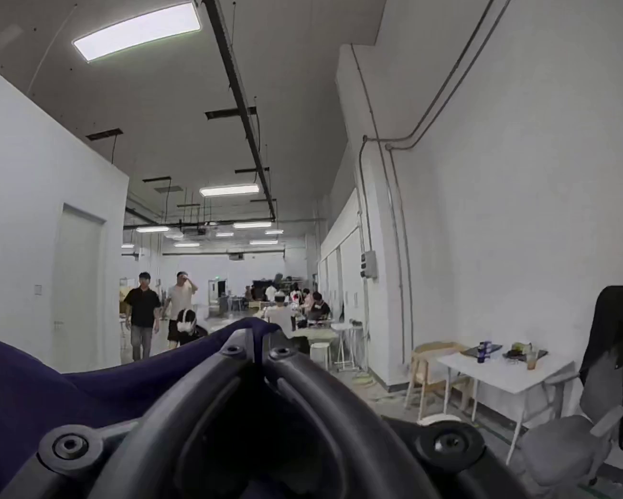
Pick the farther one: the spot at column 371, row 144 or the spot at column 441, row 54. the spot at column 371, row 144
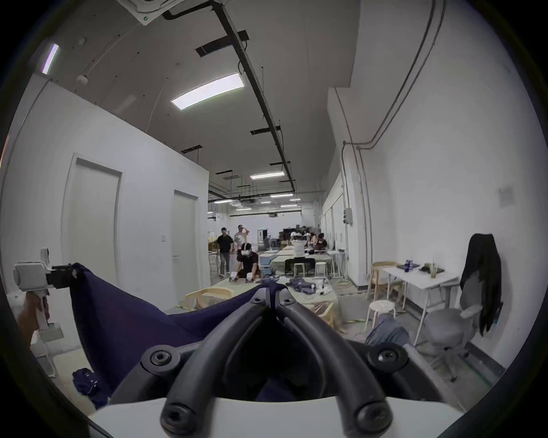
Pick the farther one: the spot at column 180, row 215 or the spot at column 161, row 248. the spot at column 180, row 215
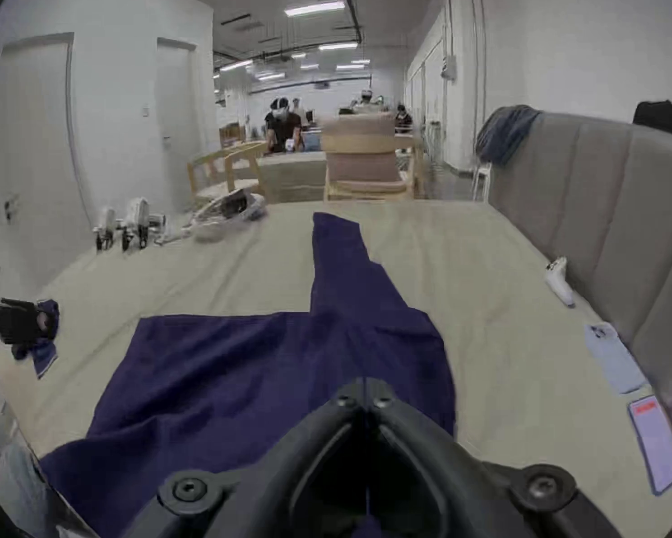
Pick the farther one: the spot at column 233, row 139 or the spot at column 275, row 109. the spot at column 233, row 139
